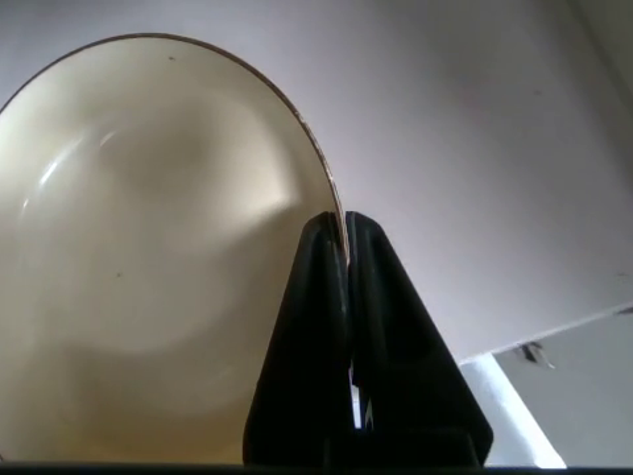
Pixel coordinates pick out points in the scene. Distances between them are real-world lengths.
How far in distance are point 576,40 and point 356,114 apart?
8.8 centimetres

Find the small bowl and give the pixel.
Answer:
(140, 251)

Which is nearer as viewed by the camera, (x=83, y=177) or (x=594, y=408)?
(x=83, y=177)

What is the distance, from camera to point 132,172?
163 mm

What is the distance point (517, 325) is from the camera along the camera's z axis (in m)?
0.16

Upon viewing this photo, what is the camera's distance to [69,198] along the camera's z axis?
0.17 m

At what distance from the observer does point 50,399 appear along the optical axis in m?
0.15

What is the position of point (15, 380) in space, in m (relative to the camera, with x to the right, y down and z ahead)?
(-0.107, 0.051, 0.151)

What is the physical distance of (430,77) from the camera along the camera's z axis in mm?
160

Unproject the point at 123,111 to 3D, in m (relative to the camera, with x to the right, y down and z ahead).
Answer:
(-0.070, -0.046, 0.155)

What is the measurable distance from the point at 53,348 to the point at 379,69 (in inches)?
6.36

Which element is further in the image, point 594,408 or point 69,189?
point 594,408

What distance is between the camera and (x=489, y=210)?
0.515 ft

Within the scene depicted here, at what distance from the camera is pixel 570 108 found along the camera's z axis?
15.7 cm

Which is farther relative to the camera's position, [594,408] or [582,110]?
[594,408]

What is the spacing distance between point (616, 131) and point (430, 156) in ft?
0.22

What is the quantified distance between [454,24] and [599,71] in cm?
5.6

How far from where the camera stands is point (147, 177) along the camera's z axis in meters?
0.16
